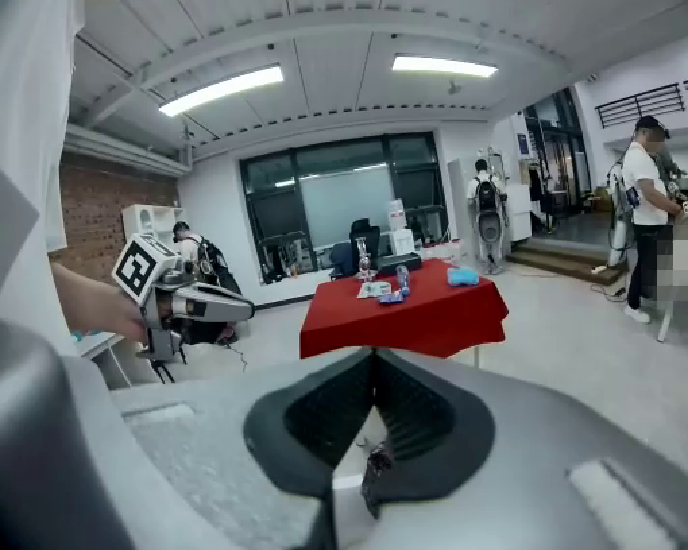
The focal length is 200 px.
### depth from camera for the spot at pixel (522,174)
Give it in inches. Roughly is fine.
107 inches

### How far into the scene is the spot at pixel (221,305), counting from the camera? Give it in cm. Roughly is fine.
24 centimetres

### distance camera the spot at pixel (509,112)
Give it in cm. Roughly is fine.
229 centimetres

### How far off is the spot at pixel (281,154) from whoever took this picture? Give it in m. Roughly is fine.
3.28 metres

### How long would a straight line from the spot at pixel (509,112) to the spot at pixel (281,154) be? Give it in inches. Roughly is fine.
170 inches

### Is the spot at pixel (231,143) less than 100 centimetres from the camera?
no

